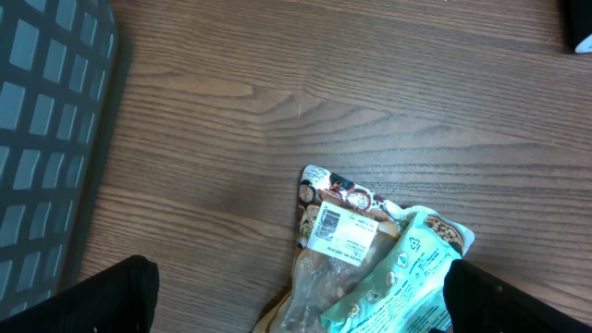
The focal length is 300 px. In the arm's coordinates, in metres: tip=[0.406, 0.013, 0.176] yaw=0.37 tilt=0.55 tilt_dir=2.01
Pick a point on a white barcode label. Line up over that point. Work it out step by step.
White barcode label: pixel (344, 230)
Where the gripper would land: (303, 226)
Error right in the image ≈ 0.033 m
Error up in the image ≈ -0.003 m
Image right, in the arm's axes = (cos(yaw), sin(yaw)) = (cos(0.37), sin(0.37)) = (0.932, 0.362)
Image up, in the arm's axes = (-sin(yaw), cos(yaw)) = (-0.362, 0.932)
Move = error right * image right + error up * image up = 0.033 * (0.932, 0.362) + (-0.003) * (-0.362, 0.932) = (0.032, 0.009) m
New position = tip + move = (0.406, 0.013) + (0.032, 0.009) = (0.438, 0.022) m
Distance to move = sqrt(0.032^2 + 0.009^2) = 0.033 m
Lined up before the move (within 0.02 m)? 0.033 >= 0.02, so no
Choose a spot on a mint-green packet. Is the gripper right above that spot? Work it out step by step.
Mint-green packet: pixel (393, 303)
Where the gripper would land: (303, 226)
Error right in the image ≈ 0.067 m
Error up in the image ≈ -0.054 m
Image right, in the arm's axes = (cos(yaw), sin(yaw)) = (cos(0.37), sin(0.37)) = (0.932, 0.362)
Image up, in the arm's axes = (-sin(yaw), cos(yaw)) = (-0.362, 0.932)
Move = error right * image right + error up * image up = 0.067 * (0.932, 0.362) + (-0.054) * (-0.362, 0.932) = (0.082, -0.026) m
New position = tip + move = (0.406, 0.013) + (0.082, -0.026) = (0.488, -0.013) m
Distance to move = sqrt(0.082^2 + (-0.026)^2) = 0.086 m
Lined up (within 0.02 m)? 0.086 >= 0.02, so no
